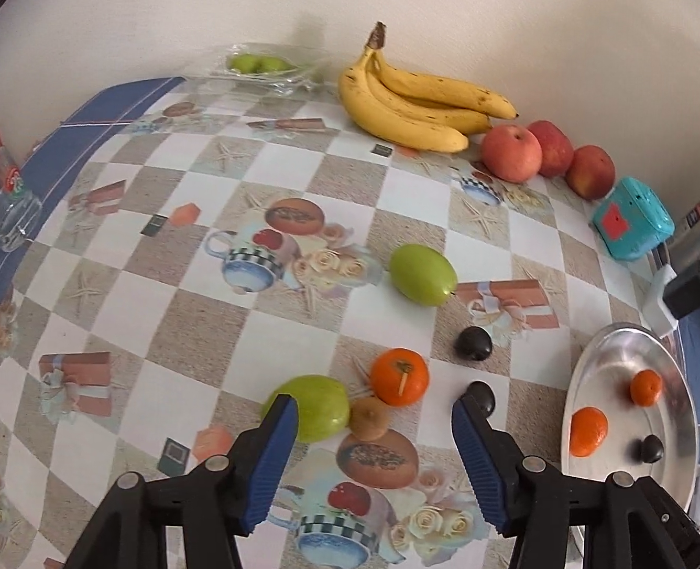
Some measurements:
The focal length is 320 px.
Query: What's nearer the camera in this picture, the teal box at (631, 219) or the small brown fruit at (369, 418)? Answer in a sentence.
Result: Between the teal box at (631, 219) and the small brown fruit at (369, 418), the lens is nearest to the small brown fruit.
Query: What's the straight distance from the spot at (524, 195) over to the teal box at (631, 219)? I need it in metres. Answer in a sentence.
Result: A string stretched from the spot at (524, 195) to the teal box at (631, 219) would measure 0.138 m.
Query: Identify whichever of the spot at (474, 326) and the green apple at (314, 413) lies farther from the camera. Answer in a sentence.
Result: Of the spot at (474, 326) and the green apple at (314, 413), the camera is farther from the spot at (474, 326).
